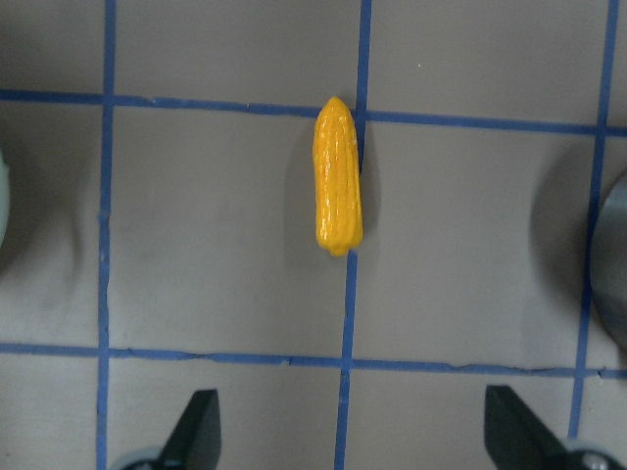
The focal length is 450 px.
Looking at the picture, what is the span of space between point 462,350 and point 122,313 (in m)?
0.330

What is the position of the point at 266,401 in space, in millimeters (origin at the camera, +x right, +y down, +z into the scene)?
(-51, 167, 443)

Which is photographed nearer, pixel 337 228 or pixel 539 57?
pixel 337 228

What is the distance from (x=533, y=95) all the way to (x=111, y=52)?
1.281 ft

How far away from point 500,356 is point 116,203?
397 mm

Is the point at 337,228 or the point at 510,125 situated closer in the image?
the point at 337,228

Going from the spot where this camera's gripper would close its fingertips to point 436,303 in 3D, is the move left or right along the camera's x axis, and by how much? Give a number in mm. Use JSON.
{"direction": "right", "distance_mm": 102}

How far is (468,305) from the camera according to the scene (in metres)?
0.439

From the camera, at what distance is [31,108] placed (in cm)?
41.2

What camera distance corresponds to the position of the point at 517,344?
443 millimetres

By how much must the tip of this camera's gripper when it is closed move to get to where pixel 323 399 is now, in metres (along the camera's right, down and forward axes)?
(-0.007, 0.104, 0.284)

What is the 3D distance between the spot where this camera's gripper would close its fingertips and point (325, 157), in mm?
259

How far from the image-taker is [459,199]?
0.429 meters

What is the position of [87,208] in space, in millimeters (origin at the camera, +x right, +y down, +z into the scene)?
(-216, -22, 421)

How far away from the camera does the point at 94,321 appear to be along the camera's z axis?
0.432m

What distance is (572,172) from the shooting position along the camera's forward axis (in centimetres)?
42.9

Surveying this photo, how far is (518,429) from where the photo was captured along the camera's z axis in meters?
0.121

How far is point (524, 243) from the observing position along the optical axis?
17.10 inches

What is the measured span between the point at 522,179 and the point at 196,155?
1.009ft

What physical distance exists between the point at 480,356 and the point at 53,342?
0.413 metres

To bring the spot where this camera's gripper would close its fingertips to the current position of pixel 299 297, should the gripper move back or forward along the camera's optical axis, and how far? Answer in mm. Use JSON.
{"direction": "forward", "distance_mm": 275}

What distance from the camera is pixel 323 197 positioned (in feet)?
1.281

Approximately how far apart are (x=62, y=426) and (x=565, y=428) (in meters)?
0.499

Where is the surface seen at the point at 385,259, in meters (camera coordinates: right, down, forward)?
(0.063, 0.027, 0.433)

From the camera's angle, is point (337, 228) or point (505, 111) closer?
point (337, 228)
